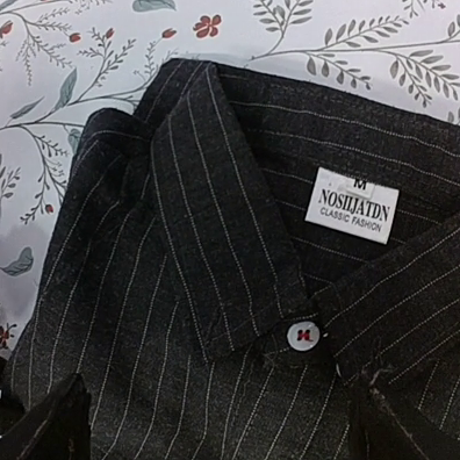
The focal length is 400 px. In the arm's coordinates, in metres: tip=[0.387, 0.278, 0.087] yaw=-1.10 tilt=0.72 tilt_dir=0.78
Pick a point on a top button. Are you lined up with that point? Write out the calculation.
Top button: pixel (301, 336)
Spot straight below the gripper: (249, 362)
Gap right in the image ~ 0.019 m
Gap up in the image ~ 0.009 m
Image right, in the arm's axes = (cos(yaw), sin(yaw)) = (cos(-1.10), sin(-1.10)) = (0.454, -0.891)
Image up, in the arm's axes = (-sin(yaw), cos(yaw)) = (0.891, 0.454)
Move = gap right * image right + gap up * image up = 0.019 * (0.454, -0.891) + 0.009 * (0.891, 0.454) = (0.017, -0.013) m
Goal = tip + move = (0.387, 0.278) + (0.017, -0.013) = (0.404, 0.265) m
Length of the move = sqrt(0.017**2 + (-0.013)**2) = 0.021 m
Lined up (within 0.02 m)? 0.021 >= 0.02, so no
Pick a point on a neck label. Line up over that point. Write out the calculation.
Neck label: pixel (351, 206)
Spot straight below the gripper: (249, 362)
Gap right in the image ~ 0.039 m
Gap up in the image ~ 0.055 m
Image right, in the arm's axes = (cos(yaw), sin(yaw)) = (cos(-1.10), sin(-1.10)) = (0.454, -0.891)
Image up, in the arm's axes = (-sin(yaw), cos(yaw)) = (0.891, 0.454)
Move = gap right * image right + gap up * image up = 0.039 * (0.454, -0.891) + 0.055 * (0.891, 0.454) = (0.067, -0.010) m
Goal = tip + move = (0.387, 0.278) + (0.067, -0.010) = (0.454, 0.268) m
Length of the move = sqrt(0.067**2 + (-0.010)**2) = 0.068 m
Lined up before the move (within 0.02 m)? 0.068 >= 0.02, so no
